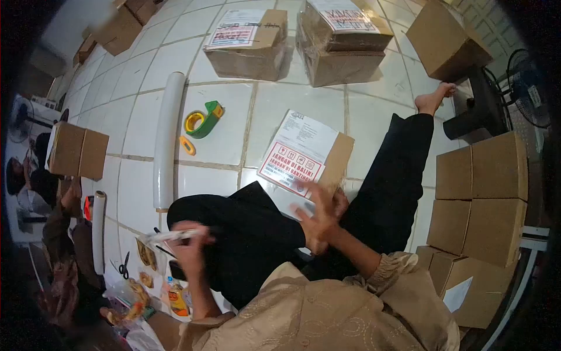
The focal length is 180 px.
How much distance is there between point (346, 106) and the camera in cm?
55.3

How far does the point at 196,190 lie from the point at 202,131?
0.670ft

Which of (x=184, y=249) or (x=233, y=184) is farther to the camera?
(x=233, y=184)

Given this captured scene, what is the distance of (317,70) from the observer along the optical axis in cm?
47.0

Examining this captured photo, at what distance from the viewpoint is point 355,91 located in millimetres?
561

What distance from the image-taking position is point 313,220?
1.051 ft

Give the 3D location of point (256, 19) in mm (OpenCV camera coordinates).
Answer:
(-79, -499, 417)

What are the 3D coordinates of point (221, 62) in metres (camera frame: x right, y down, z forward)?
(-0.196, -0.363, 0.480)

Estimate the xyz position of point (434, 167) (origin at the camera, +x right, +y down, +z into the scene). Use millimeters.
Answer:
(608, -26, 522)

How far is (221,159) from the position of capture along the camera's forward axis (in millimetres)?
581

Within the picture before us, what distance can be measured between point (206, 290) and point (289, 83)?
0.650 metres

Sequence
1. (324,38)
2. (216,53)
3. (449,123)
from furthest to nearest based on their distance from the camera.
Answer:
1. (449,123)
2. (216,53)
3. (324,38)

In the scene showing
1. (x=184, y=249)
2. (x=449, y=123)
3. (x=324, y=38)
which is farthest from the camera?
(x=449, y=123)

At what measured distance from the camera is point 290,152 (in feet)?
1.491

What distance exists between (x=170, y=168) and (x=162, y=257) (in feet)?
1.107

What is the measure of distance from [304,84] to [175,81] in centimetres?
48.1

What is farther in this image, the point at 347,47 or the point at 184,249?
the point at 347,47

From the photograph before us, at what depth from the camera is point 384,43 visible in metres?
0.352

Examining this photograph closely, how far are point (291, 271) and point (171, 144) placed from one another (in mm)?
545

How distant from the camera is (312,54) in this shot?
424 mm

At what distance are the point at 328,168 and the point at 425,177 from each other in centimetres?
41.2

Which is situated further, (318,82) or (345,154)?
(318,82)

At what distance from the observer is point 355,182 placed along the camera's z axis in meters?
0.524
